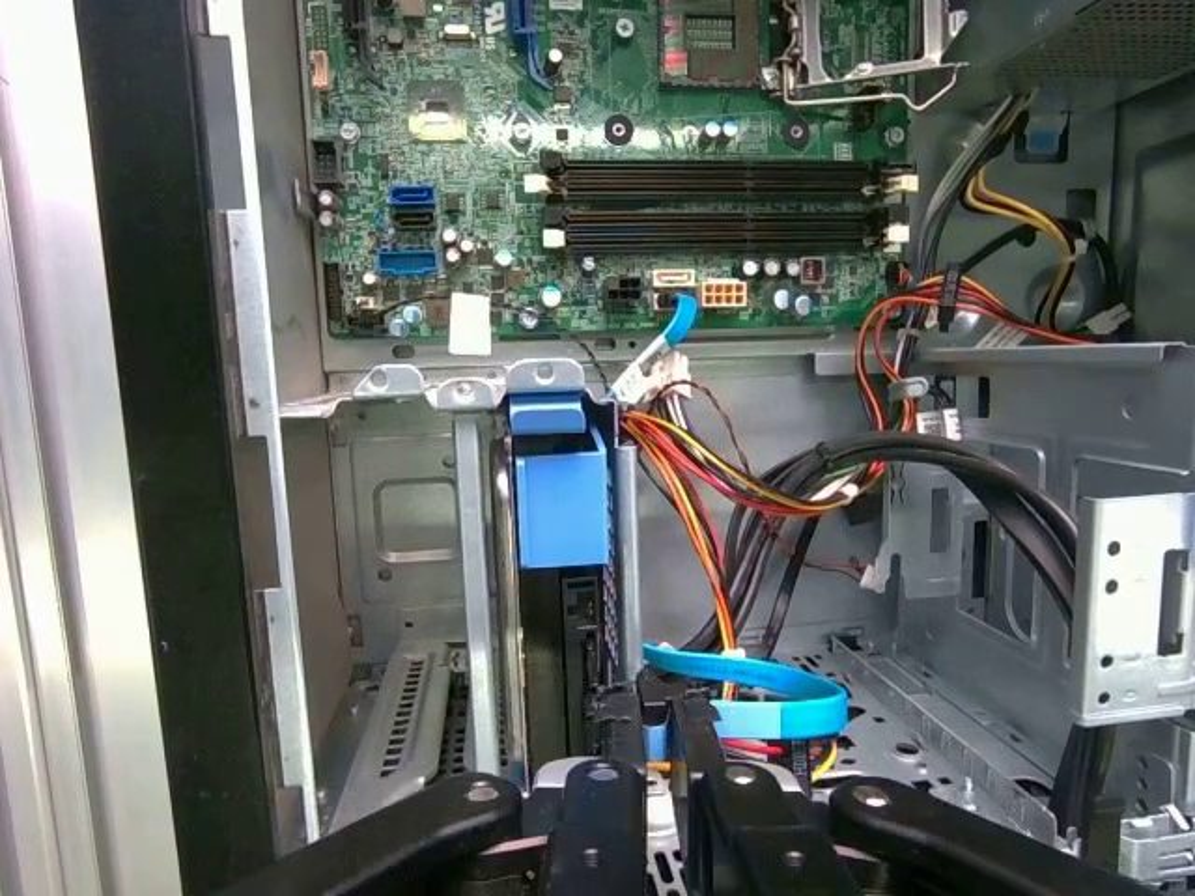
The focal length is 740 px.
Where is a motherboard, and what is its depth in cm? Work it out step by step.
Position in the image: (617, 170)
Endpoints: (312, 170), (906, 170)
Apparent span = 906 − 312 = 594 px
Physical span ≈ 24.2 cm
Depth = focal length × physical span ÷ apparent span = 740 × 24.2 ÷ 594 = 30.1 cm
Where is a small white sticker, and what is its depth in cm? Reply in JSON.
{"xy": [467, 322], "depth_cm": 24.9}
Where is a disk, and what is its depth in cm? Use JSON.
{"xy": [562, 560], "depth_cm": 17.5}
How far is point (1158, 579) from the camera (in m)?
0.192
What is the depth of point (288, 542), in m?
0.159
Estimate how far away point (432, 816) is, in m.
0.100
